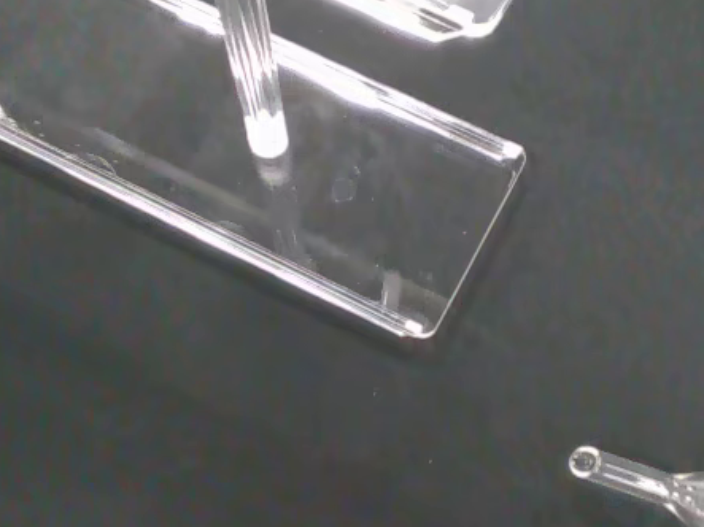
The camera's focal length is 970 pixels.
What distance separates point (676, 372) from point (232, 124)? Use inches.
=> ~8.2 inches
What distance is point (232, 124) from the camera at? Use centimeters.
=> ~41.6 centimeters
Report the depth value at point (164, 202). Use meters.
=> ~0.402 meters
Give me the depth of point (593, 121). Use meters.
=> ~0.414 meters
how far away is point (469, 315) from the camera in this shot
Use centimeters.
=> ~38.1 centimeters
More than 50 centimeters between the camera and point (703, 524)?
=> nope
